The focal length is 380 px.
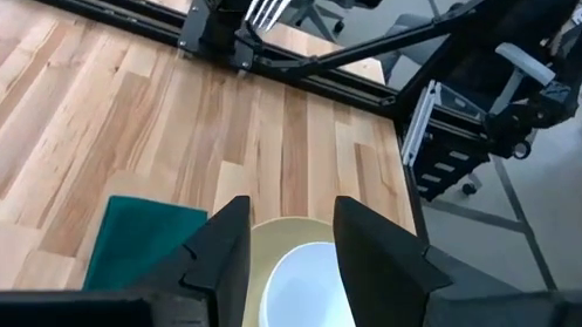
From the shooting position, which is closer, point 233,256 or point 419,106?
point 233,256

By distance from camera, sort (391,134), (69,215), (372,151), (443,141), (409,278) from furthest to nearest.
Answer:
1. (443,141)
2. (391,134)
3. (372,151)
4. (69,215)
5. (409,278)

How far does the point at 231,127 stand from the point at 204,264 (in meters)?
0.519

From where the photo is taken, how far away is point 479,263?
189.7 centimetres

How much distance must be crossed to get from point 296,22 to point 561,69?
1912 millimetres

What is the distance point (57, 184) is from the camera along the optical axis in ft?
1.358

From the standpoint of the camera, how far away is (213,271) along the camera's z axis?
0.063 metres

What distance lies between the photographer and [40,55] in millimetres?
501

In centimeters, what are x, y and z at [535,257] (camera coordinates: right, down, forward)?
(129.1, 49.4, 210.2)

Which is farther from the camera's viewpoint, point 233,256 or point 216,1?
point 216,1

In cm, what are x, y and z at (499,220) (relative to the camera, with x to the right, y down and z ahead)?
(113.4, 31.1, 215.3)

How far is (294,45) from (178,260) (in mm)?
736

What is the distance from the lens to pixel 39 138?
43.5 cm

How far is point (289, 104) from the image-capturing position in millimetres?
658

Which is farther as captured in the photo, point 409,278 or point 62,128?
point 62,128

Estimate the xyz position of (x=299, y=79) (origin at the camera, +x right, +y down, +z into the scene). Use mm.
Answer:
(14, -152, 682)

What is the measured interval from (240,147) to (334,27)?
2.176 m

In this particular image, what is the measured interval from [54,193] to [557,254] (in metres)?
2.530

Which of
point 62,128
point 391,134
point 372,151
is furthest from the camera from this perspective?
point 391,134

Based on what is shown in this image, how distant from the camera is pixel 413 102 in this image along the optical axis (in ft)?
2.348

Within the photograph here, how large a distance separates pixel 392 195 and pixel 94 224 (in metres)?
0.445

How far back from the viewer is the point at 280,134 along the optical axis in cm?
60.8

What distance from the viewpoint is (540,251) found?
2143mm
